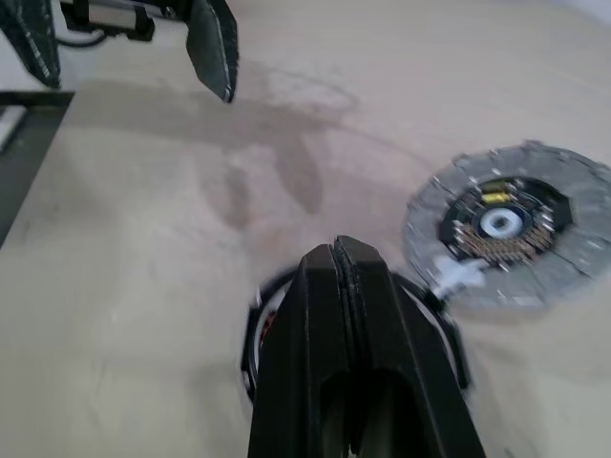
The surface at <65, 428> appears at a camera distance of 14.5 centimeters.
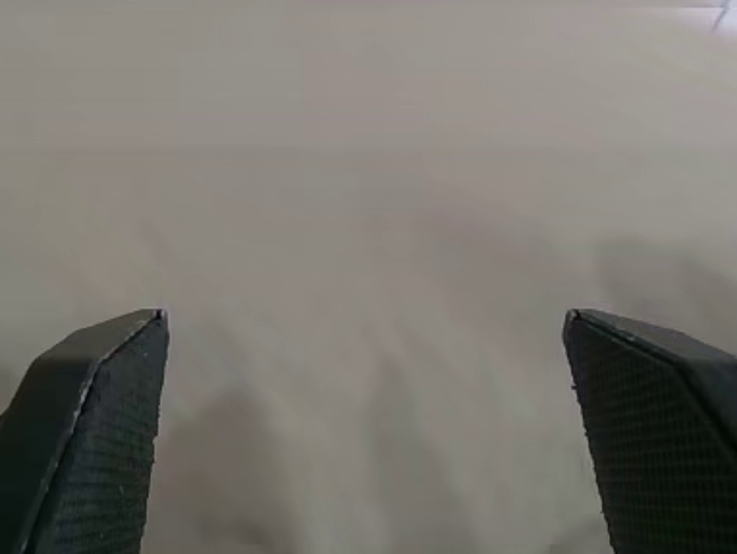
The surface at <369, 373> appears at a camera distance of 16.0 centimeters.
